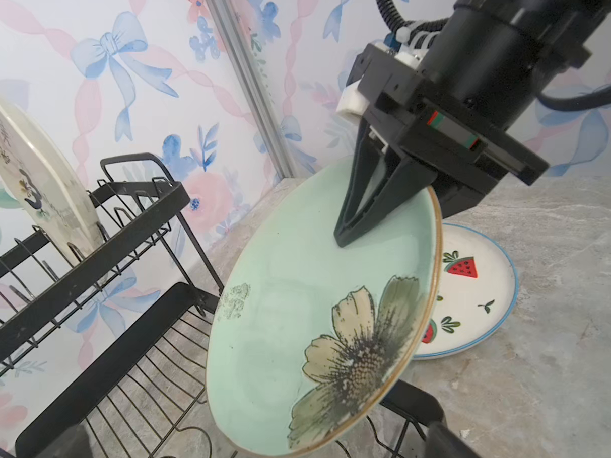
the plate at <478, 279> lateral displacement relative to the gripper (meters; count left as positive): -0.253
approach-axis distance from fingertips to the plate at <478, 279> (meters): 0.261
